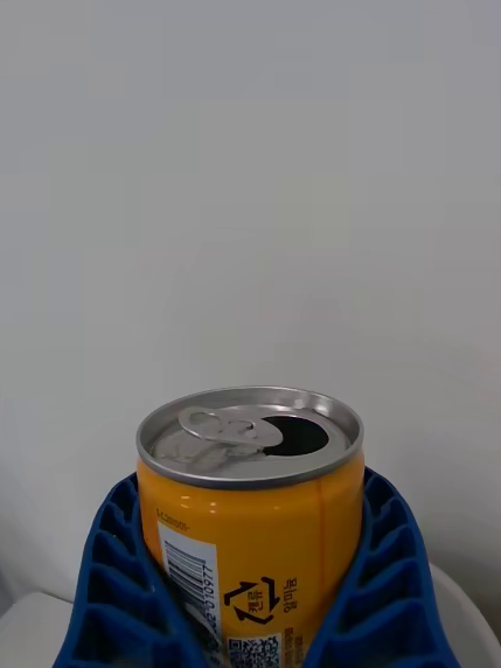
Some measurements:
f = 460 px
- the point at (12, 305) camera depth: 47.0cm
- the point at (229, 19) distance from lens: 26.2cm
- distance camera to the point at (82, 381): 46.5cm
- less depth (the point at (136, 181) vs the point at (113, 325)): The point at (136, 181)
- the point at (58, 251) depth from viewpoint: 40.5cm
